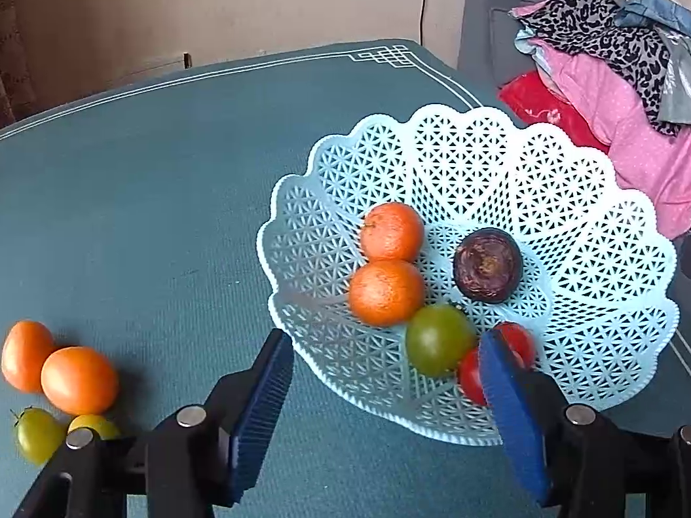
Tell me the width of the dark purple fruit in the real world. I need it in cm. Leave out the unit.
4
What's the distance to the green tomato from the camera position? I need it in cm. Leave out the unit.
18
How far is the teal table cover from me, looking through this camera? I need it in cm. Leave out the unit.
27
